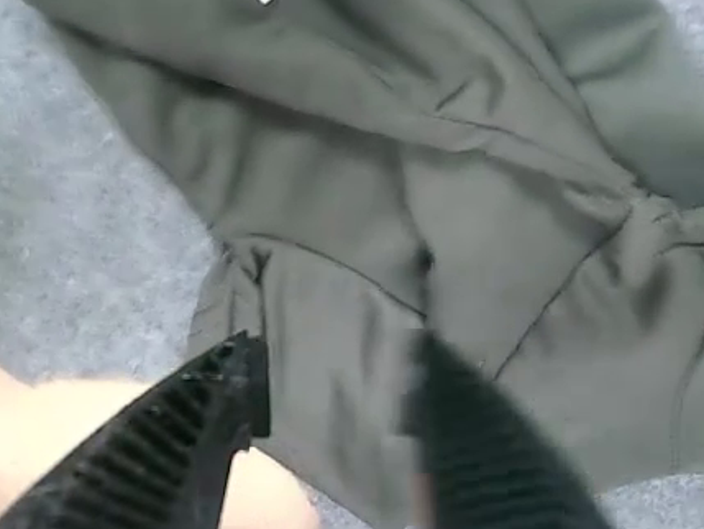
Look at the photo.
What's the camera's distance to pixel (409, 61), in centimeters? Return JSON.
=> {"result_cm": 22.7}
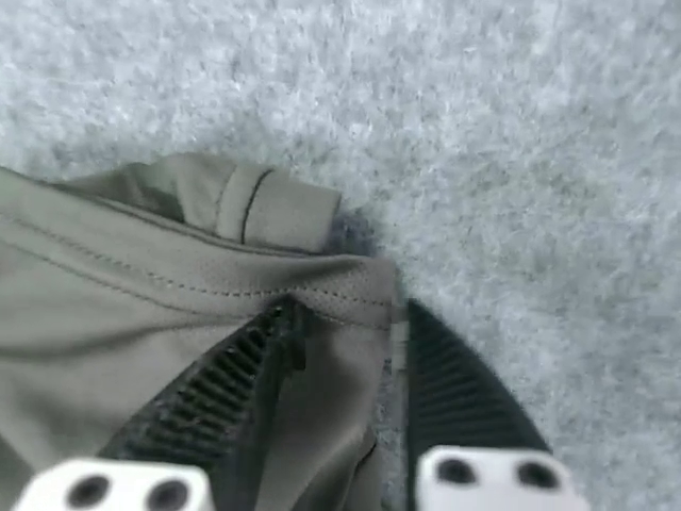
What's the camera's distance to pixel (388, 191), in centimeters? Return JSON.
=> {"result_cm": 13.2}
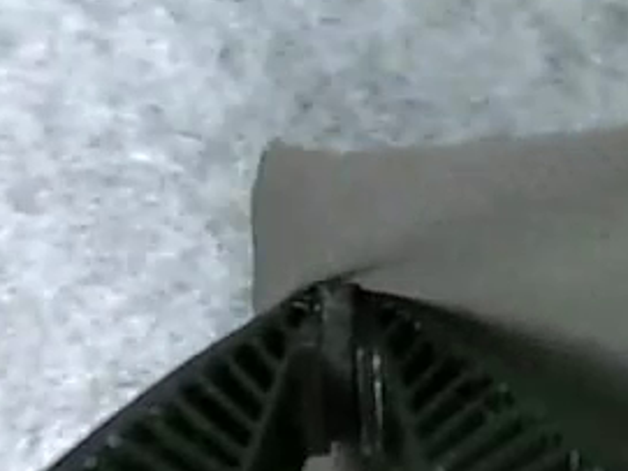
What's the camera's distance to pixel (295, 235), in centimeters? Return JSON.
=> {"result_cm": 11.8}
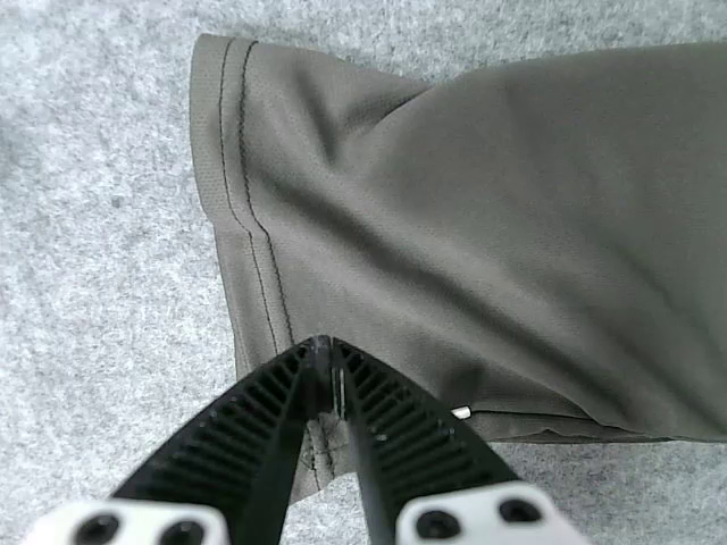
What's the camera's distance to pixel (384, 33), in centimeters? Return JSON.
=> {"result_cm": 17.4}
